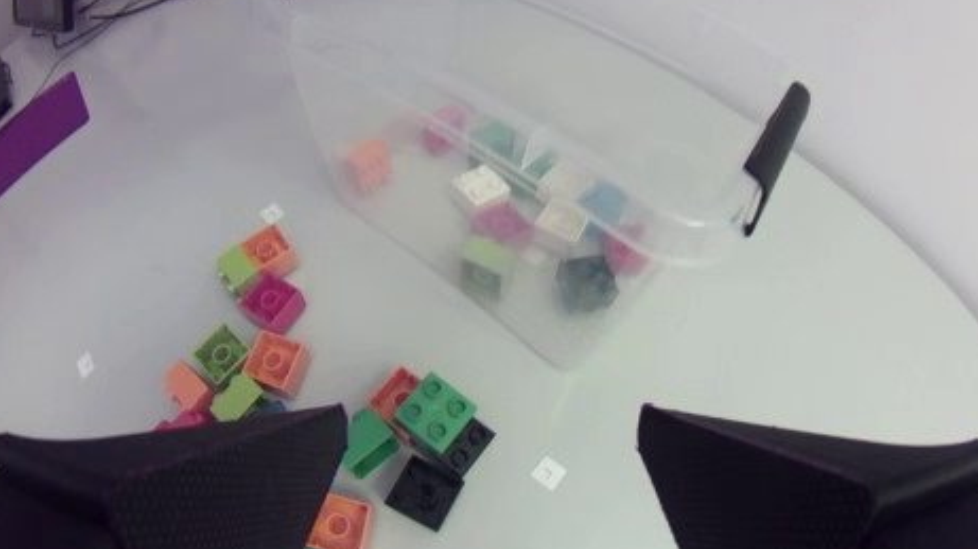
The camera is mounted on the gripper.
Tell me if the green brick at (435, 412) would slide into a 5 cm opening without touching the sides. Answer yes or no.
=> Yes.
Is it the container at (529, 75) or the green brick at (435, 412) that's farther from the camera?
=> Between the container at (529, 75) and the green brick at (435, 412), the more distant from the lens is the container.
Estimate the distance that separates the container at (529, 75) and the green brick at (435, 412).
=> The distance from the container at (529, 75) to the green brick at (435, 412) is 25.4 cm.
